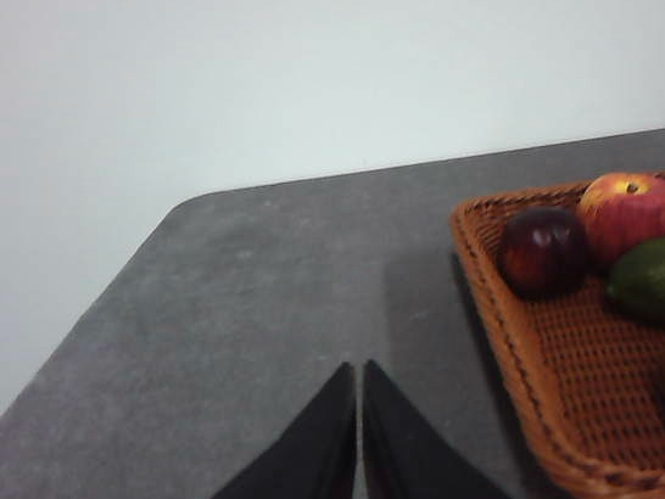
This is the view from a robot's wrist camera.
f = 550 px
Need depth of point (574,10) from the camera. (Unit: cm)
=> 65.0 cm
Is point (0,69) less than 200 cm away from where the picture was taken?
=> yes
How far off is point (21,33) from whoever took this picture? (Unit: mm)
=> 685 mm
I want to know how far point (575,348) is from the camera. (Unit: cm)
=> 34.0 cm
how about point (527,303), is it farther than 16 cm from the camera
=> yes
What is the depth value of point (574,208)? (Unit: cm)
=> 42.7 cm
